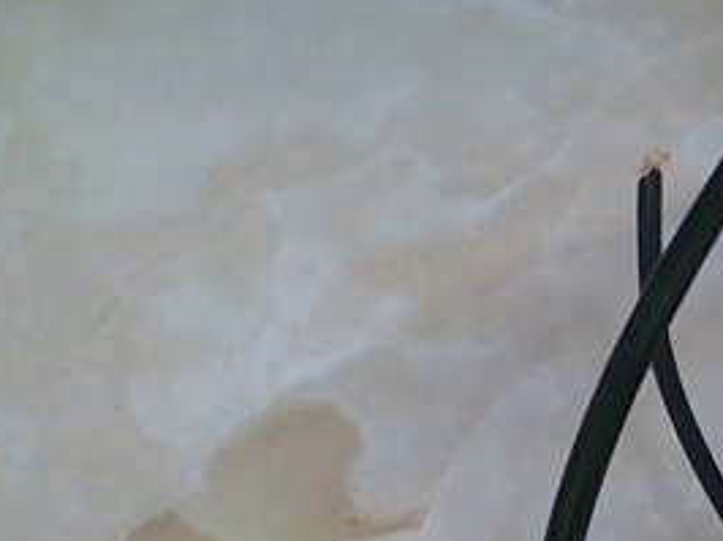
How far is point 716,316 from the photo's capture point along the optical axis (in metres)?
0.169

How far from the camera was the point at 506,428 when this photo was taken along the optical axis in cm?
16.9

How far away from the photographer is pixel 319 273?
0.179 metres

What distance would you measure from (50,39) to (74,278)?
0.041 metres

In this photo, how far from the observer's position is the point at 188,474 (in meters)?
0.174

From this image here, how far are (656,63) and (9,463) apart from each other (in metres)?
0.124

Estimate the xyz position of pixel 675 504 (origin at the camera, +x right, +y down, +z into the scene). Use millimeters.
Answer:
(50, 37, 163)

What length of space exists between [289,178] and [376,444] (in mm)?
46

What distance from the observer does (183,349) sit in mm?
179

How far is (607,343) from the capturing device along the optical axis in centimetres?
17.0

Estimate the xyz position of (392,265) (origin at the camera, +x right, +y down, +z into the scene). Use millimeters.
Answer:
(6, -1, 177)

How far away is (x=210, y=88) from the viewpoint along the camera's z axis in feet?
0.616

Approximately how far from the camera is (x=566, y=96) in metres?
0.180

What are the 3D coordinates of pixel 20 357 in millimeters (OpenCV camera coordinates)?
(-54, 15, 182)

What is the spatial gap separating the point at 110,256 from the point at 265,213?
0.026 m

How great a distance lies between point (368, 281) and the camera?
177 millimetres
